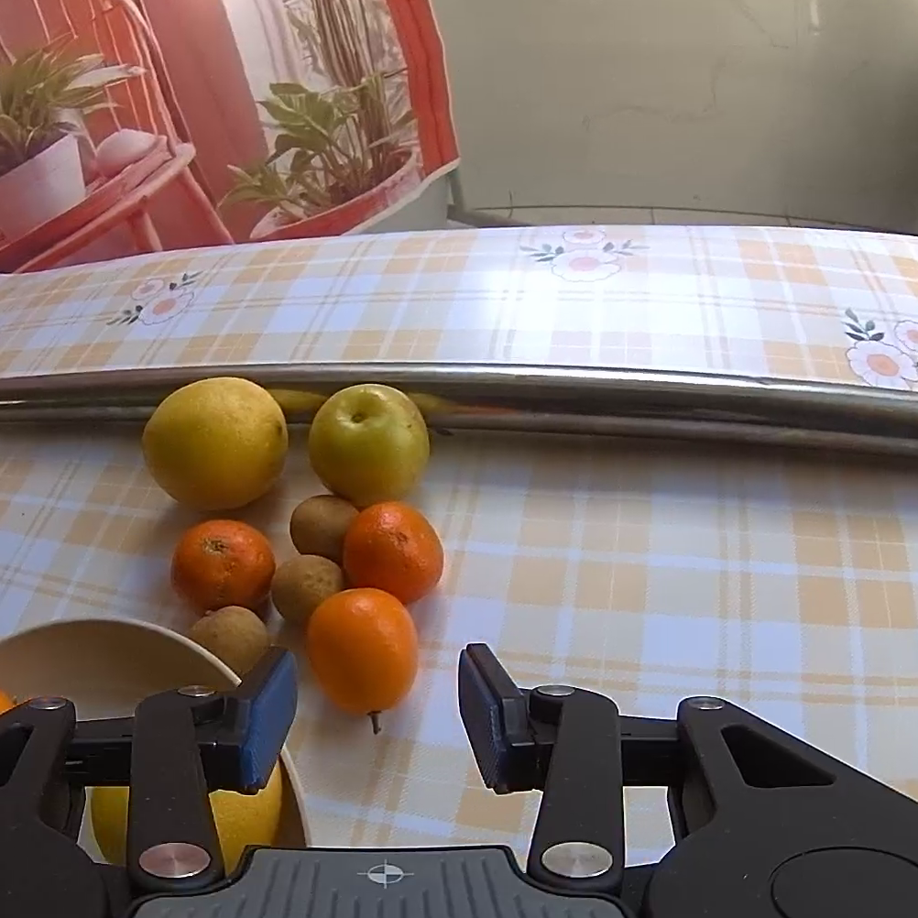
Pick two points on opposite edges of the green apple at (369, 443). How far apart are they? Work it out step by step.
Real size ≈ 4.5 cm
Edges: (310, 457), (427, 431)
Apparent size = √((427 − 310)² + (457 − 431)²) = 120 px
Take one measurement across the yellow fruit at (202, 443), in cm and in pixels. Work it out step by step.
Real size ≈ 6.0 cm
Edges: (143, 443), (287, 443)
Apparent size = 287 − 143 = 144 px
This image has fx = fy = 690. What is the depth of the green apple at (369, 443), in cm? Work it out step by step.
Depth = focal length × real size / apparent size = 690 × 4.5 / 120 = 25.9 cm
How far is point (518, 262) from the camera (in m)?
0.371
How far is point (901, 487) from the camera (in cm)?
21.6
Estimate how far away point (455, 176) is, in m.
1.195
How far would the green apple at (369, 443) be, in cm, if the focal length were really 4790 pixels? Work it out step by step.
Depth = focal length × real size / apparent size = 4790 × 4.5 / 120 = 179.6 cm
